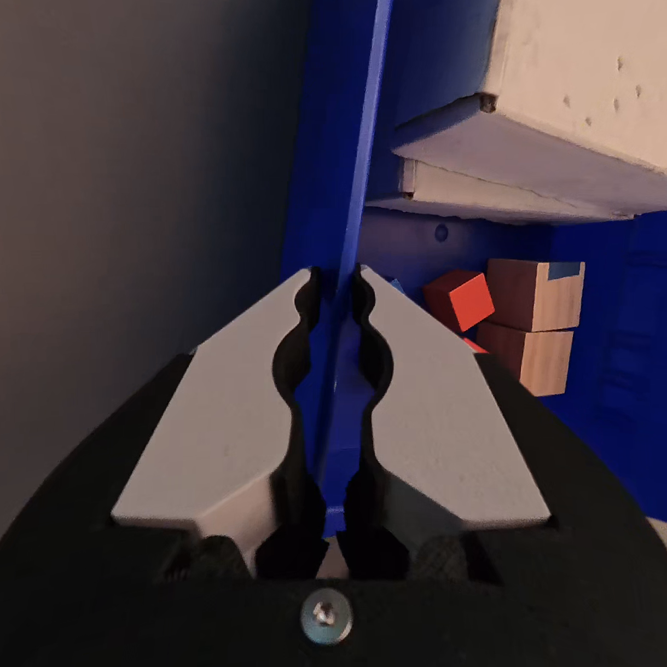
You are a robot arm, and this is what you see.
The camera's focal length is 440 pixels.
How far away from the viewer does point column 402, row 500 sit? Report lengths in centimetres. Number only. 7.0
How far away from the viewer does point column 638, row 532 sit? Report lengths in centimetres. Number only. 6.3
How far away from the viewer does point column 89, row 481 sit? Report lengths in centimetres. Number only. 7.2
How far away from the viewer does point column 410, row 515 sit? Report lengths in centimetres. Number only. 7.0
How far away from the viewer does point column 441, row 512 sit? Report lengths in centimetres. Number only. 6.6
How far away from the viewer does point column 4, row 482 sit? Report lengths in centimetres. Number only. 19.4
